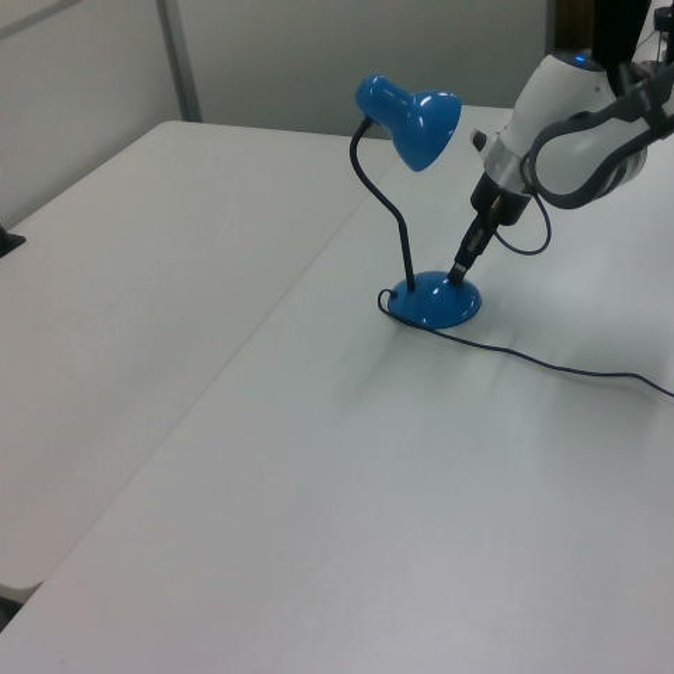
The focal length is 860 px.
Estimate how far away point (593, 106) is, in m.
1.04
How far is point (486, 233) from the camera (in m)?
1.17
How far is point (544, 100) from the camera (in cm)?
105.1
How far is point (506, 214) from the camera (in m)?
1.15
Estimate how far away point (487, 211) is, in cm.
115.3
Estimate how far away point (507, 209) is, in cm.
114.7
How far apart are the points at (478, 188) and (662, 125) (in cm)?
29.8
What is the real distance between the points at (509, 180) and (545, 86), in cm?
12.8
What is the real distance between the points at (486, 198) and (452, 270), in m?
0.14
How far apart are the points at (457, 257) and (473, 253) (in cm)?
4.0
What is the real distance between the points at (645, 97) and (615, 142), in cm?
5.5
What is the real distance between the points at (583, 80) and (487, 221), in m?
0.22
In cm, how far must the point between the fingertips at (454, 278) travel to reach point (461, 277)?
1.7
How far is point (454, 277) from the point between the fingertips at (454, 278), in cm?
1.7
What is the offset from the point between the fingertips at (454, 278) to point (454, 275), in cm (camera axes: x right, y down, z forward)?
-0.1, -0.3, -1.7
